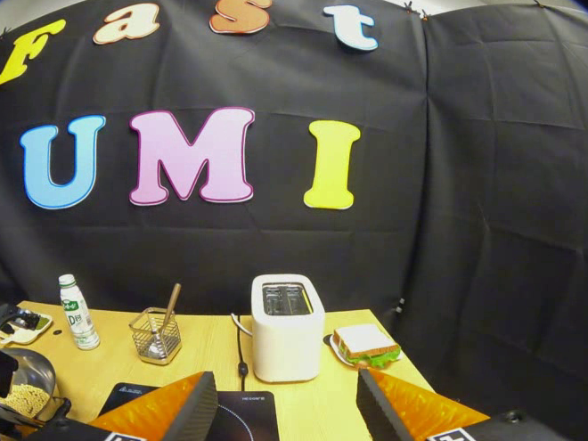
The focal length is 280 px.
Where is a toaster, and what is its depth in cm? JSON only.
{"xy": [287, 326], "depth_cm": 45.0}
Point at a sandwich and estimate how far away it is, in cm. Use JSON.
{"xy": [367, 344], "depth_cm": 53.4}
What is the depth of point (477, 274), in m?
0.767
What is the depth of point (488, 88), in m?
0.627
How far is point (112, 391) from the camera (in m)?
0.360
